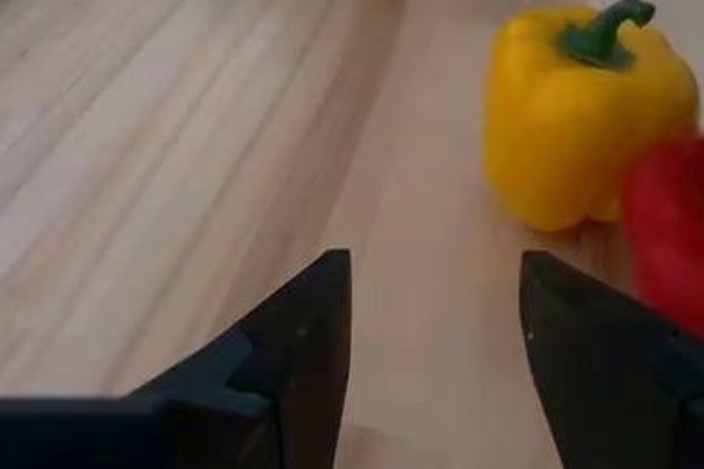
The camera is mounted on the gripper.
* **object width the yellow pepper at (580, 117):** 3 inches
